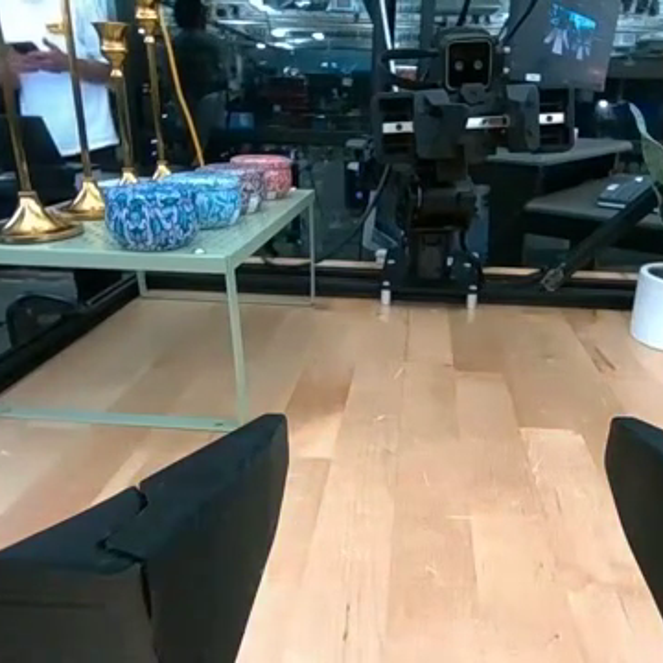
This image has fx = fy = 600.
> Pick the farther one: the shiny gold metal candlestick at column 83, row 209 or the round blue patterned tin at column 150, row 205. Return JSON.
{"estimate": "shiny gold metal candlestick"}
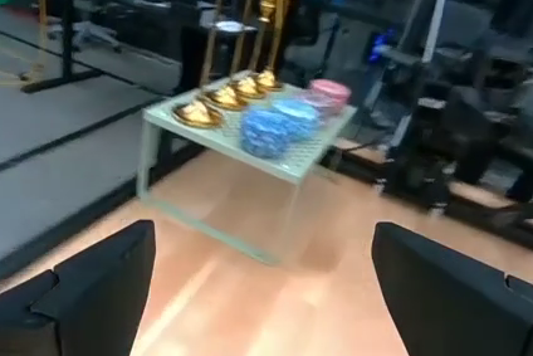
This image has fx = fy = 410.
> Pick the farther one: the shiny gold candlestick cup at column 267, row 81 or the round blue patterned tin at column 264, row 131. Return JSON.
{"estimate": "shiny gold candlestick cup"}
